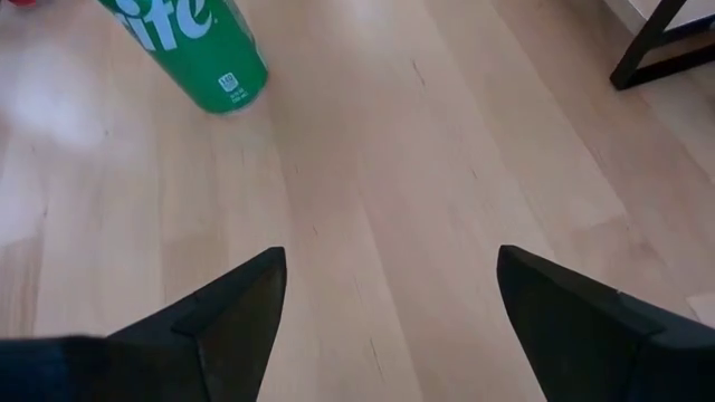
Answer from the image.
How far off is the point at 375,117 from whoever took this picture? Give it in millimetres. 258 millimetres
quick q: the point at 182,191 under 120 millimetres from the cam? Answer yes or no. No
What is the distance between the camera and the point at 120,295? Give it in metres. 0.239 metres
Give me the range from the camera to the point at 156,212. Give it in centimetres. 25.9 centimetres
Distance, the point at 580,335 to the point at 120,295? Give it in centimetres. 26.5 centimetres
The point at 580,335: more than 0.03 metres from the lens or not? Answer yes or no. Yes
